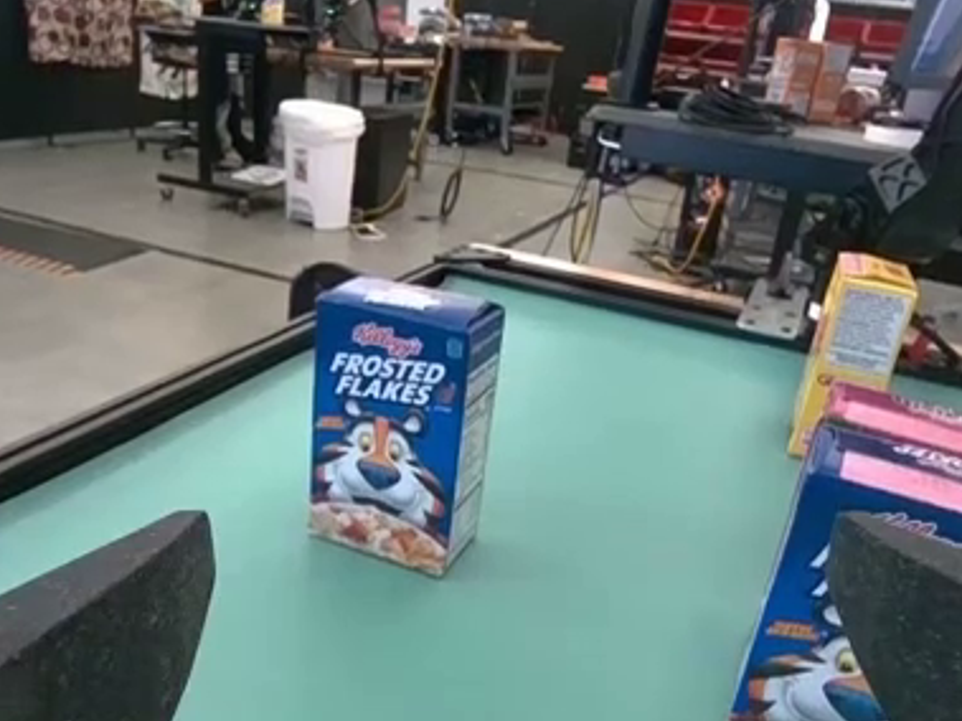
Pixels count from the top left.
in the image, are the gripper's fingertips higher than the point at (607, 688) yes
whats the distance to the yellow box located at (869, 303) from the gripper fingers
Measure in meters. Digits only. 0.450
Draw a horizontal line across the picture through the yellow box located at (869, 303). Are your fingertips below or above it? below
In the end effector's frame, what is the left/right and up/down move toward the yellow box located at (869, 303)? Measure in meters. 0.236 right, 0.053 down
